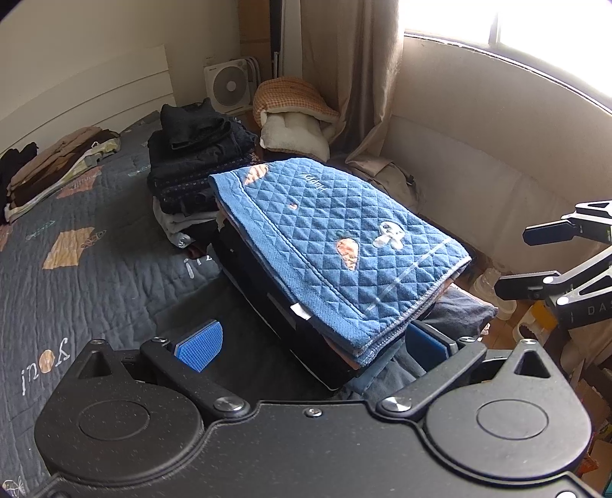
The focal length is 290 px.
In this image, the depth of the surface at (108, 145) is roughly 1.08 m.
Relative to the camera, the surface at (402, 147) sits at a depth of 1.36 m.
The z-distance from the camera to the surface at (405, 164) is 1.40 m.
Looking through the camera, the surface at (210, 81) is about 1.47 m away.
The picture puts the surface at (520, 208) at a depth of 1.06 m.
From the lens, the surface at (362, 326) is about 0.35 m away.
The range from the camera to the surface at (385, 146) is 1.43 m.
